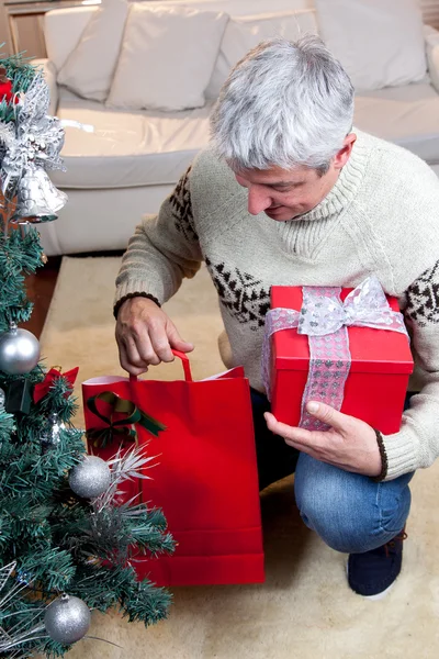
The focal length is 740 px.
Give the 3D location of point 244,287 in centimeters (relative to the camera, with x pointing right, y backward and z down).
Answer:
(4, -130, -7)

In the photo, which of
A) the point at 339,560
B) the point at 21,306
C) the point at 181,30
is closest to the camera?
the point at 21,306

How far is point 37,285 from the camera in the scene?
2.63 m

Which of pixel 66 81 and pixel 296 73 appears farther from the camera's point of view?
pixel 66 81

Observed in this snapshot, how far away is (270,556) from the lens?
1.53 m

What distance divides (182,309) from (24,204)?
1.49 metres

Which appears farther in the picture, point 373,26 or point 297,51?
point 373,26

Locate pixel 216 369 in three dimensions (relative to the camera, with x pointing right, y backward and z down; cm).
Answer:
(-1, -207, 11)

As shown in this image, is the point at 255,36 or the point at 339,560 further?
the point at 255,36

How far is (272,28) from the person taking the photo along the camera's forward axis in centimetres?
302

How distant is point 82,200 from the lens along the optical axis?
262 centimetres

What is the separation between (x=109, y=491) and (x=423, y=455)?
501 mm

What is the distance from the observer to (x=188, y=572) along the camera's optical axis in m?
1.35

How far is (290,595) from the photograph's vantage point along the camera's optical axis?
145cm

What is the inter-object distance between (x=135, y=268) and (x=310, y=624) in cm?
75

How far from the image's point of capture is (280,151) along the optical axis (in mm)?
976

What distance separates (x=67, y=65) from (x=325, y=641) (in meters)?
2.47

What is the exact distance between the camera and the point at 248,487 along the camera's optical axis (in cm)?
128

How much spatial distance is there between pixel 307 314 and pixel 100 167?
5.42 feet

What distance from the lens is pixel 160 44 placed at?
293 centimetres

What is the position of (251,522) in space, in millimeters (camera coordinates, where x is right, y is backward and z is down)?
(58, -1311, 343)

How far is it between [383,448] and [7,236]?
64cm

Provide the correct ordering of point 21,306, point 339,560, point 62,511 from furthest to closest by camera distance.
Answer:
1. point 339,560
2. point 62,511
3. point 21,306
